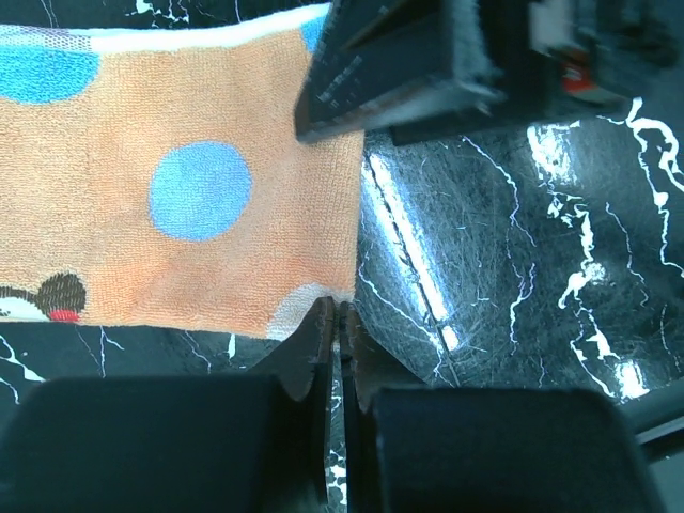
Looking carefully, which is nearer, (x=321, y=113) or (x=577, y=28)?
(x=577, y=28)

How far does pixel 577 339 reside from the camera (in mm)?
220

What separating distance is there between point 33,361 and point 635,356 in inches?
12.51

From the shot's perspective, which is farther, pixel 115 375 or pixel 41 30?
pixel 115 375

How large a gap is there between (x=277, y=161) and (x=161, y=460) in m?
0.144

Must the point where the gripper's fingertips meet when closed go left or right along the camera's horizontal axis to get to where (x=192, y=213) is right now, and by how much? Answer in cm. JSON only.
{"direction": "left", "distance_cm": 6.1}

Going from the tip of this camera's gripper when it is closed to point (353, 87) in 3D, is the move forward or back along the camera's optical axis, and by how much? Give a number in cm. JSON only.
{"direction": "back", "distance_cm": 2.8}

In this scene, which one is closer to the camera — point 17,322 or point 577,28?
point 577,28

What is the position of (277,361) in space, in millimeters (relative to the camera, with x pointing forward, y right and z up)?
(90, -14, -22)

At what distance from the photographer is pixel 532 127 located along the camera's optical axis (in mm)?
195

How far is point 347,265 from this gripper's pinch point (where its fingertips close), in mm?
18

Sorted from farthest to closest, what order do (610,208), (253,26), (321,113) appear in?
(610,208) → (253,26) → (321,113)

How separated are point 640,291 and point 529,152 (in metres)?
0.096

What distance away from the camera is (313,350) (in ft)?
0.319

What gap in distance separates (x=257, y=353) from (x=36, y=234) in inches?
4.40

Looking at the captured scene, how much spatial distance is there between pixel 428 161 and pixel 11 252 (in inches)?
7.46

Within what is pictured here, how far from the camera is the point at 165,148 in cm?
17.2

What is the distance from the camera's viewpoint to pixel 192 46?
0.166 m

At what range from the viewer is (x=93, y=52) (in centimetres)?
16.4

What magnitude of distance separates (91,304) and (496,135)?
199 millimetres

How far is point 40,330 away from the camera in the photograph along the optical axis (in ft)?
0.683

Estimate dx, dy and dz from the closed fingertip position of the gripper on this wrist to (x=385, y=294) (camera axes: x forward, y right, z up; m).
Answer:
(0.062, 0.023, 0.002)

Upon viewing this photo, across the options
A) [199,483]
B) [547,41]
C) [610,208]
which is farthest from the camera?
[610,208]

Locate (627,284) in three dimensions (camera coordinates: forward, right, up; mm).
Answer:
(214, 148, -13)

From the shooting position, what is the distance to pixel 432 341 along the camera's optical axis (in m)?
0.217

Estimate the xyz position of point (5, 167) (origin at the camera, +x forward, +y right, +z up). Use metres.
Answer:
(0.172, -0.141, 0.039)

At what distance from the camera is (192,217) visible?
6.86 inches
